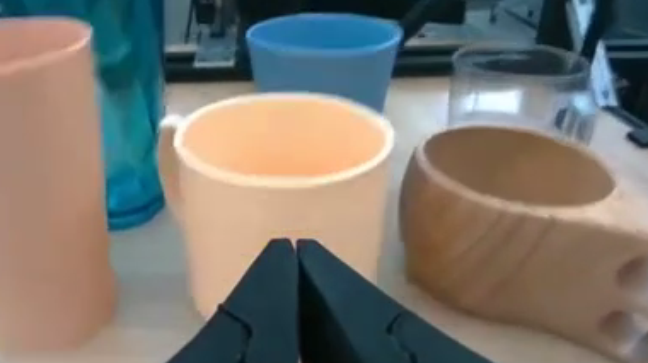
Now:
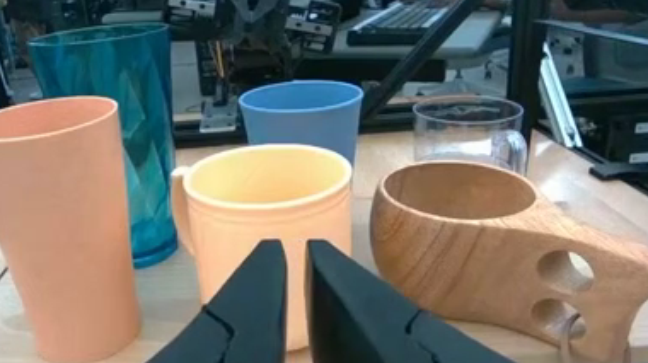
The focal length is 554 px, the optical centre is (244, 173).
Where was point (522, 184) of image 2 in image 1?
[598, 166]
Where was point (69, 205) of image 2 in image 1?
[22, 165]
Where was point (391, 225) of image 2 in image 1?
[432, 207]
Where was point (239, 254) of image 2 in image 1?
[249, 244]
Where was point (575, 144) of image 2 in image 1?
[608, 102]
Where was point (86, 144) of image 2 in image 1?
[45, 85]
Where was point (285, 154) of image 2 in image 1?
[305, 107]
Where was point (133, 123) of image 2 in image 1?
[116, 56]
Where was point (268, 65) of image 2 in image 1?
out of view
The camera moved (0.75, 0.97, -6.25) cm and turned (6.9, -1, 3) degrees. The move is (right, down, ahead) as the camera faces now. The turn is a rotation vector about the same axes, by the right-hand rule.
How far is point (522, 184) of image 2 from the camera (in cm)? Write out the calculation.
Same point in image 1: (598, 166)
Lens distortion: small
With the camera's turn undone = (598, 166) rotated by (-6.9, 1, -3) degrees = (614, 214)
Shift in x = 614 - 522 = 92 px
Pixels from centre = 614 - 244 = 370 px
Depth = (focal length × move right - pixels from centre × move ahead) / shift = (554 × 0.75 - 370 × (-6.25)) / 92 = (415.5 - (-2312.5)) / 92 = 2728 / 92 = 29.7 cm
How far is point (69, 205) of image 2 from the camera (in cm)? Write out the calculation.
Same point in image 1: (22, 165)
Lens distortion: small
With the camera's turn undone = (22, 165) rotated by (-6.9, 1, -3) degrees = (33, 243)
Shift in y = 243 - 205 = 38 px
Pixels from centre = 243 - 173 = 70 px
Depth = (focal length × move down - pixels from centre × move ahead) / shift = (554 × 0.97 - 70 × (-6.25)) / 38 = (537.38 - (-437.5)) / 38 = 974.88 / 38 = 25.7 cm
